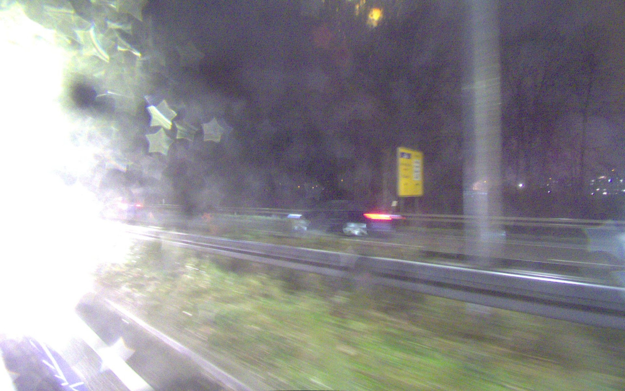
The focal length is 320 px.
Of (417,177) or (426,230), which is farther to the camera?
(417,177)

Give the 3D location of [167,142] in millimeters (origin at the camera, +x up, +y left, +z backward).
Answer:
(11961, 33505, -77355)

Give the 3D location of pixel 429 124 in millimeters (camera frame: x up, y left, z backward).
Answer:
(5213, -9426, -25067)

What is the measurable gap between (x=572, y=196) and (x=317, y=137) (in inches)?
1035

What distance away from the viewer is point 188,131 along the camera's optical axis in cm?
6743

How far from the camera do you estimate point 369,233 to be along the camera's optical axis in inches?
461

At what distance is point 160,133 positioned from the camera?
76289mm

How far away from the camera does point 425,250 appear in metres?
8.99

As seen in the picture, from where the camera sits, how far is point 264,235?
5.34 m

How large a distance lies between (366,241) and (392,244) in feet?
3.68

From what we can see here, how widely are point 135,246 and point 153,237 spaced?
2.03 feet

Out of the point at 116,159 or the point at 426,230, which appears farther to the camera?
the point at 116,159

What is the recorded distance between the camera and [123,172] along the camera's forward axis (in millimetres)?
60245

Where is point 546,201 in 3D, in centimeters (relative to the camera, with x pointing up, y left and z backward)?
(-30, -1027, -1395)

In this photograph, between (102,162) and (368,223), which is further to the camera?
(102,162)

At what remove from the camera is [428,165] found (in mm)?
16244

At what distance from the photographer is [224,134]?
5828cm

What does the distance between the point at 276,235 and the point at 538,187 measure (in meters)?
14.3

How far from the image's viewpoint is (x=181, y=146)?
67562mm

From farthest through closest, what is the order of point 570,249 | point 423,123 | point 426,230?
point 423,123
point 426,230
point 570,249

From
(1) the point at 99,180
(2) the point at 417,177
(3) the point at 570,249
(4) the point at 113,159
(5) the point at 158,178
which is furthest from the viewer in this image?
(4) the point at 113,159

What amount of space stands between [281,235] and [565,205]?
13633mm

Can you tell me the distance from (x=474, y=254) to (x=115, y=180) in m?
58.5
